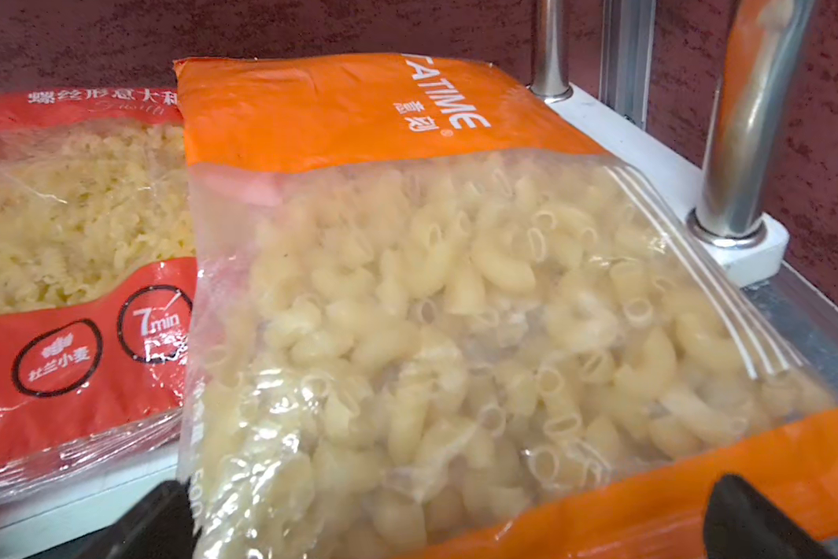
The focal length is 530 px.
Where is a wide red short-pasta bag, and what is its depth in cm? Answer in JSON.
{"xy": [488, 375], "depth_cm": 13.5}
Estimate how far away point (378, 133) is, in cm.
19.5
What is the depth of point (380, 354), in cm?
13.5
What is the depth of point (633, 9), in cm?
46.7
